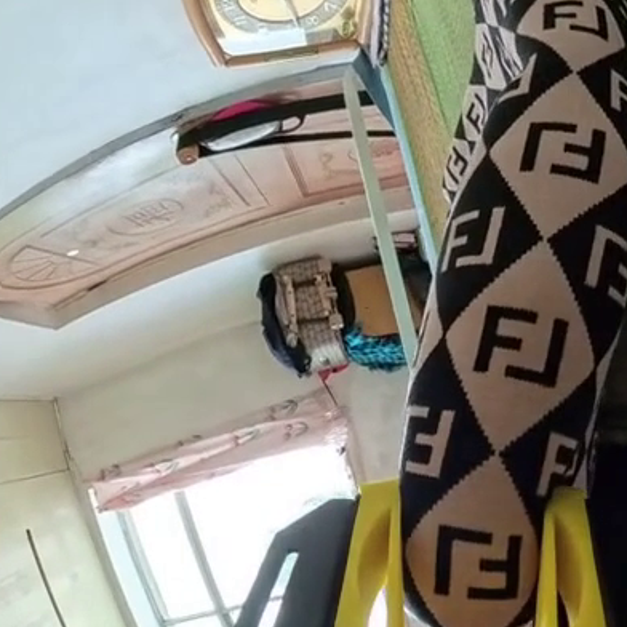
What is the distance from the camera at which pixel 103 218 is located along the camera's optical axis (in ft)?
5.620

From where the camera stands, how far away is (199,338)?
3227 millimetres

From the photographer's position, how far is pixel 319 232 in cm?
222.9

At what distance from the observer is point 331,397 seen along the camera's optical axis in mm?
2927

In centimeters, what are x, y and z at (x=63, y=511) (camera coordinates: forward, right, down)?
(301.0, -197.2, 123.1)

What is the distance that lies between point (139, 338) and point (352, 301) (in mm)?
1417

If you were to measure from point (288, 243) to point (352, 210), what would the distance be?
336mm

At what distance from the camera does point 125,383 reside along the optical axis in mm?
3296

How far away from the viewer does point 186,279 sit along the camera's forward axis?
2372 mm

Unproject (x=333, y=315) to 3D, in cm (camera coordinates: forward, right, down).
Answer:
(230.8, 9.9, 1.1)

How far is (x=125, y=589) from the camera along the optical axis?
3.069 metres

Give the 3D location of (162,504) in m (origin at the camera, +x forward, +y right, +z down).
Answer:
(3.314, -1.258, 1.364)

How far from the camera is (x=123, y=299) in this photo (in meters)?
2.350

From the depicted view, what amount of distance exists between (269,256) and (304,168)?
64.2 centimetres

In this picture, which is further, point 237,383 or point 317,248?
point 237,383

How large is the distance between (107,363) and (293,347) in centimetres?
160.7

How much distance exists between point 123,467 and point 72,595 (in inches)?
39.46

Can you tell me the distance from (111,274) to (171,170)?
2.886ft

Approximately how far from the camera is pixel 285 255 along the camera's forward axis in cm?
238.5
